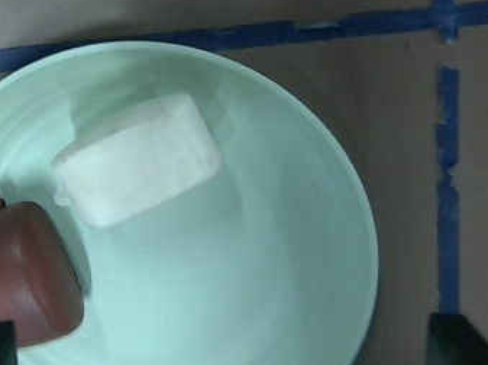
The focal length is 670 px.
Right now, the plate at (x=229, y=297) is 15.8 cm from the gripper tips.
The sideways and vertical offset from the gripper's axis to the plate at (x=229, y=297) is 1.7 cm right and 5.3 cm down.
